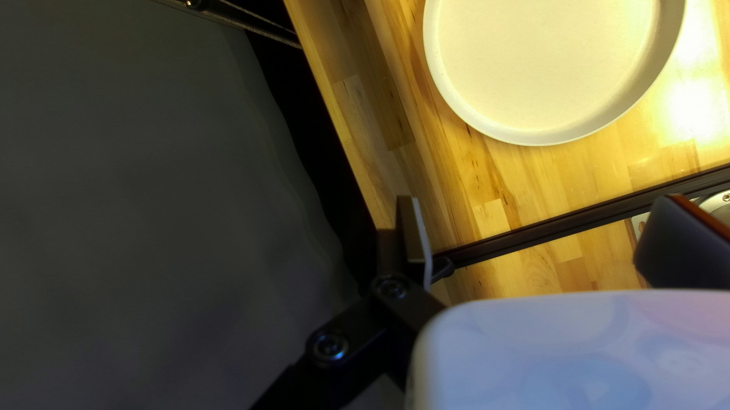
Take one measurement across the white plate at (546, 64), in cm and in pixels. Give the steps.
Actual span ≈ 22.5 cm
Edge pixels: (431, 72), (659, 72)
Span in pixels = 659 − 431 = 228 px
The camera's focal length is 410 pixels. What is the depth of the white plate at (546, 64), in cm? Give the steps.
Depth = focal length × actual span / span in pixels = 410 × 22.5 / 228 = 40.5 cm
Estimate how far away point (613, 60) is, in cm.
42.0
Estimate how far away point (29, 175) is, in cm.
30.5
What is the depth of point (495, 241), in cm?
49.8
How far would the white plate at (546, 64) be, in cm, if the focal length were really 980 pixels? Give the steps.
Depth = focal length × actual span / span in pixels = 980 × 22.5 / 228 = 96.7 cm
